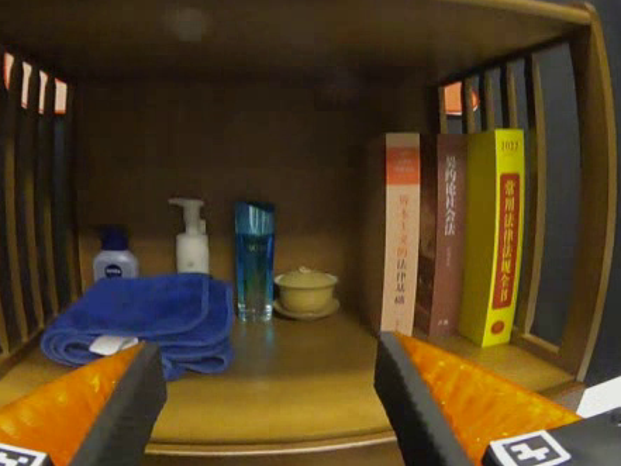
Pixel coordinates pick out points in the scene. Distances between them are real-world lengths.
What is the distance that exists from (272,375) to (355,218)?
0.308 meters

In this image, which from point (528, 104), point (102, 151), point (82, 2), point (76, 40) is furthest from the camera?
point (102, 151)

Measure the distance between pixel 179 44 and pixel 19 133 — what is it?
0.196 m

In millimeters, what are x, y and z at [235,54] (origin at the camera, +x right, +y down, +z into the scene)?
(-77, -216, 449)

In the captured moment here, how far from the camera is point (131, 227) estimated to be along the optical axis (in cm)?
59.6

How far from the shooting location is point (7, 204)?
37.5 cm

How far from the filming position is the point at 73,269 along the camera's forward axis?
567 millimetres

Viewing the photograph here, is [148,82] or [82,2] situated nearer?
[82,2]

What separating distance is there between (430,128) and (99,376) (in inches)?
25.15

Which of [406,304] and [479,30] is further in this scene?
[406,304]

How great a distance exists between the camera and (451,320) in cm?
52.7

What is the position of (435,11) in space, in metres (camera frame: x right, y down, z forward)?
(0.108, -0.200, 0.324)

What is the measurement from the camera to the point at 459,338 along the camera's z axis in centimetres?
51.0

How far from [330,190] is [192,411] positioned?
401 millimetres

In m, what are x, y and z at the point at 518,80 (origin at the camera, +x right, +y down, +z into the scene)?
(0.250, -0.191, 0.472)

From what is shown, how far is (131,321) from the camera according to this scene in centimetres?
41.6

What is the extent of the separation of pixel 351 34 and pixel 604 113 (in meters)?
0.246

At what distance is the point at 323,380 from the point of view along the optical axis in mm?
420

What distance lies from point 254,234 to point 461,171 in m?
0.263

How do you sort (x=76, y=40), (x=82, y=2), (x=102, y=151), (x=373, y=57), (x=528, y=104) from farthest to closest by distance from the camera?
1. (x=102, y=151)
2. (x=373, y=57)
3. (x=528, y=104)
4. (x=76, y=40)
5. (x=82, y=2)

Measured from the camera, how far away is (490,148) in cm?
45.1

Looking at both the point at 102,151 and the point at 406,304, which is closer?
the point at 406,304

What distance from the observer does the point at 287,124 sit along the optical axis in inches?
24.49
